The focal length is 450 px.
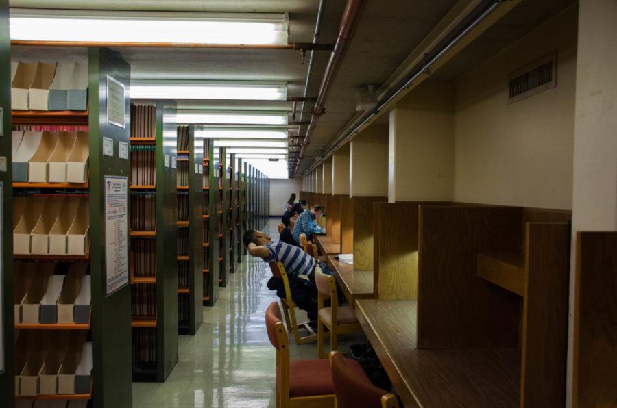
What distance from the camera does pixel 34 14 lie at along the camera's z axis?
2.66m

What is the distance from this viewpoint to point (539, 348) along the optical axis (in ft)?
4.65

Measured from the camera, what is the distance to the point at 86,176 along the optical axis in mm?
2672

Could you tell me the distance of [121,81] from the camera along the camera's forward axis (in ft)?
9.90

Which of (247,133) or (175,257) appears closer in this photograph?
(175,257)

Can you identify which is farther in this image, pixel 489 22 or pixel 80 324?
pixel 80 324

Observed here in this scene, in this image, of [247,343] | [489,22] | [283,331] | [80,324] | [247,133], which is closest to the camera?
[489,22]

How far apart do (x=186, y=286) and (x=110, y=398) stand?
2.23 meters

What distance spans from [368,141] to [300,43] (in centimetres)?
322

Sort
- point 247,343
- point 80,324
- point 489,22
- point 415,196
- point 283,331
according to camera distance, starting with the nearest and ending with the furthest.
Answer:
point 489,22 < point 283,331 < point 80,324 < point 415,196 < point 247,343

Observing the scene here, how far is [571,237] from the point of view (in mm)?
1411

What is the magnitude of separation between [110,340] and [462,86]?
10.3 feet

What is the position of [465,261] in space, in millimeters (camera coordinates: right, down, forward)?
(790, 289, 2264)

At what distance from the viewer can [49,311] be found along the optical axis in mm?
2723

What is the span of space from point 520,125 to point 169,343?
330cm

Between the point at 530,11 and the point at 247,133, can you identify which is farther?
the point at 247,133

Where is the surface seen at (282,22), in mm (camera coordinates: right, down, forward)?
(-161, -1109, 2746)

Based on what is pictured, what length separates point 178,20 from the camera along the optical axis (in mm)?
2602

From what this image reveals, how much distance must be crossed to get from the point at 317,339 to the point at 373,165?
2404mm

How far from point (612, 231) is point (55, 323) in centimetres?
288

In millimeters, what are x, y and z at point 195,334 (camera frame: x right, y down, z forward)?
(-1278, 1471, 5059)

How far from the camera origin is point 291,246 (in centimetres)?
481

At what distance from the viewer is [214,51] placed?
346 centimetres
